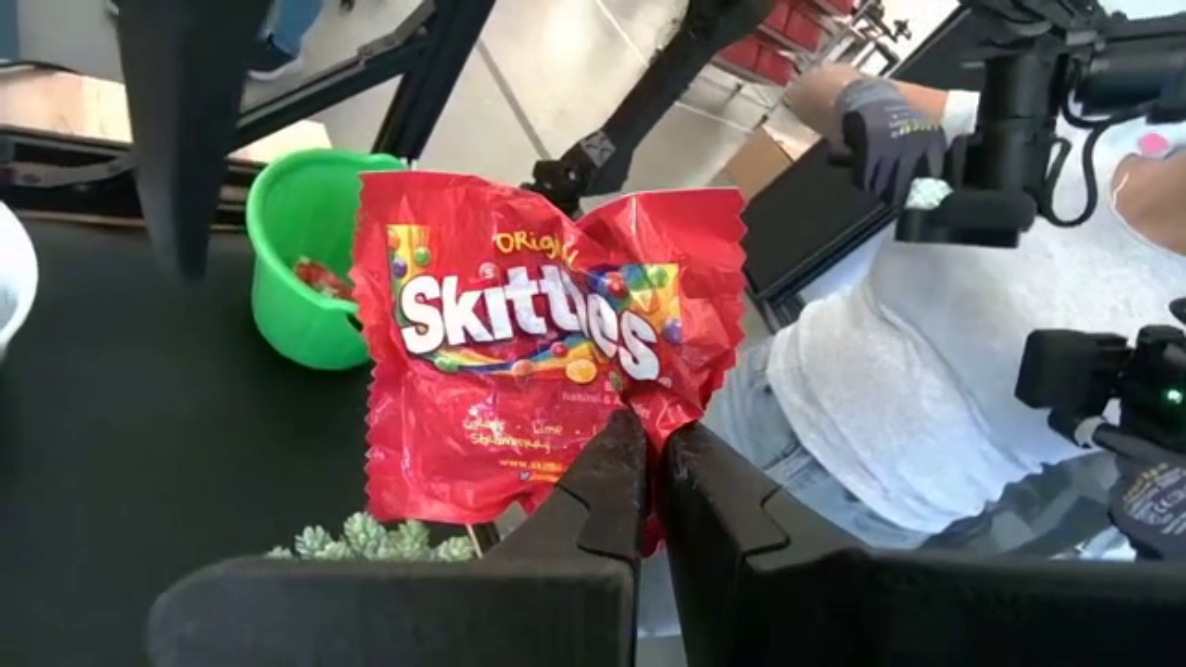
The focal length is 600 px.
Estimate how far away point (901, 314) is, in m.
0.62
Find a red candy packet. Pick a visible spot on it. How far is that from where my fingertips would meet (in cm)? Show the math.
Where the fingertips would meet: at (652, 443), depth ≈ 11.0 cm
Red candy packet: at (545, 317), depth ≈ 11.4 cm
Forward = object depth - fingertip depth = 11.4 - 11.0 = 0.4 cm
Right of the fingertips ≈ -2.0 cm
Down from the fingertips ≈ -2.3 cm
Straight-line distance = sqrt(forward^2 + right^2 + down^2) = sqrt(0.4^2 + (-2.0)^2 + (-2.3)^2) = 3.1 cm
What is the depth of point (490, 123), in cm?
264.7
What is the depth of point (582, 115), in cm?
317.6
